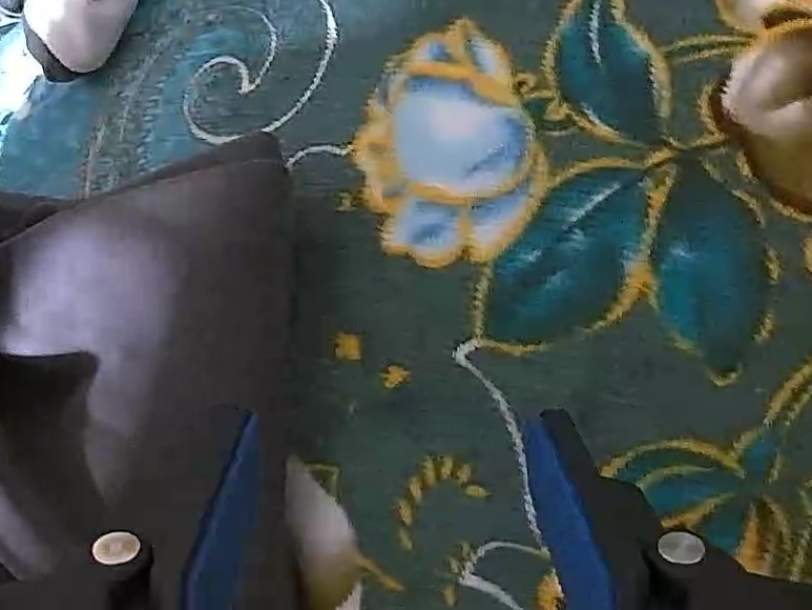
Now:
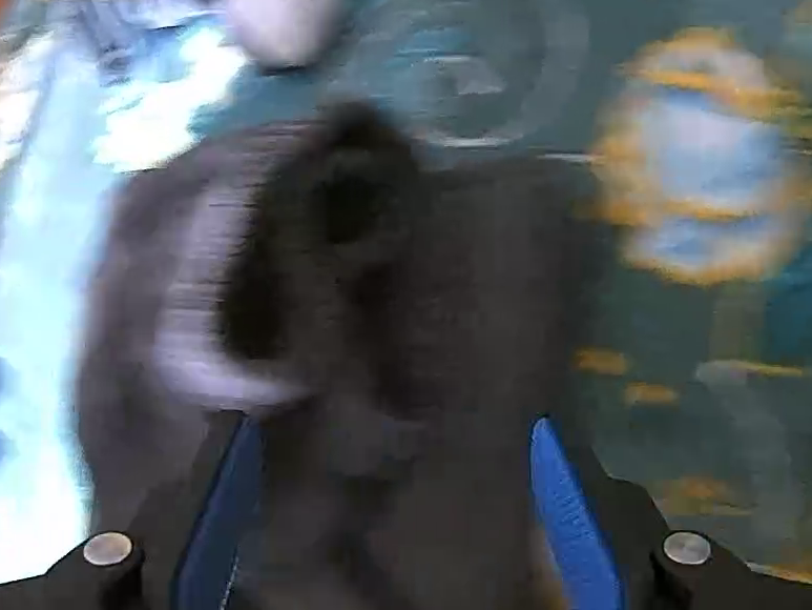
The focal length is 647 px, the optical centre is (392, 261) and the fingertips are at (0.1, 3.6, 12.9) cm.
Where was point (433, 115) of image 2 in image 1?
[203, 115]
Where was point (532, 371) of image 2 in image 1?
[262, 359]
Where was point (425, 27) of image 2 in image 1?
[203, 31]
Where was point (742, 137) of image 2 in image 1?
[494, 122]
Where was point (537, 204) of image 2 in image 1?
[265, 195]
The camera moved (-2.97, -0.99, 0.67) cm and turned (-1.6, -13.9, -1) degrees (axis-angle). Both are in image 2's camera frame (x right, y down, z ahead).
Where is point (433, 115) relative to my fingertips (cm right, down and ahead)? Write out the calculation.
In image 1: (203, 115)
Lens distortion: too large to triangulate
Depth ≈ 27.0 cm
Right of the camera = (x - centre x) × depth / focal length = (433 - 392) × 27.0 / 647 = 1.7 cm
Down from the camera = (y - centre y) × depth / focal length = (115 - 261) × 27.0 / 647 = -6.1 cm
Offset = (right, down, depth) - fingertips = (1.7, -6.1, 27.0) - (0.1, 3.6, 12.9) = (1.6, -9.7, 14.1) cm
Between the fingers? no
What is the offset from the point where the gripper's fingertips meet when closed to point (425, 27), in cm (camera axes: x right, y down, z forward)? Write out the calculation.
In image 1: (203, 31)
Lens distortion: too large to triangulate
Depth ≈ 28.6 cm
Right of the camera ≈ 1.5 cm
Down from the camera ≈ -10.8 cm
Offset = (right, down, depth) - fingertips = (1.5, -10.8, 28.6) - (0.1, 3.6, 12.9) = (1.4, -14.4, 15.7) cm
Between the fingers? no
